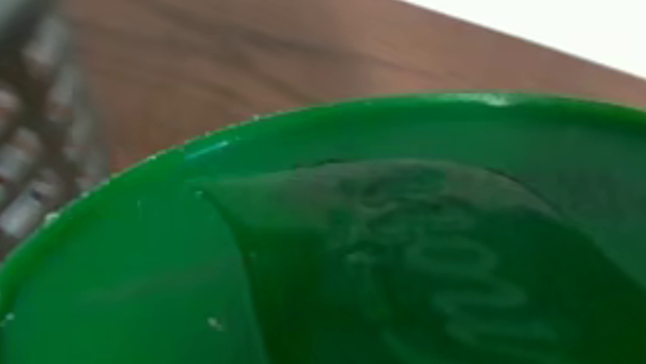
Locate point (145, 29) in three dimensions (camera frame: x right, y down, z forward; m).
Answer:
(-0.127, -0.112, 0.597)

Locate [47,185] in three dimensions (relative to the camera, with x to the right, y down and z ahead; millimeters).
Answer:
(-100, 2, 303)

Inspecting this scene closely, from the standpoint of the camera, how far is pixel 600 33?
0.54m

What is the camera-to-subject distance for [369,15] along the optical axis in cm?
59.5

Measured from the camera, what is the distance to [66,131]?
303 mm

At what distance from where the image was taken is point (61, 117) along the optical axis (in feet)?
0.98

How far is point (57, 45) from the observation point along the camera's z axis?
0.929 feet

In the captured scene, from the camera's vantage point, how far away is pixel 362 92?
55.0 centimetres

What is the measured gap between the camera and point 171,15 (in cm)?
60.4

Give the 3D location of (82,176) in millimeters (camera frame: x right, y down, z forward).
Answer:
(-95, -2, 326)

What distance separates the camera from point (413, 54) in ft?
1.86

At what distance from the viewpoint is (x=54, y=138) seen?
0.30 m
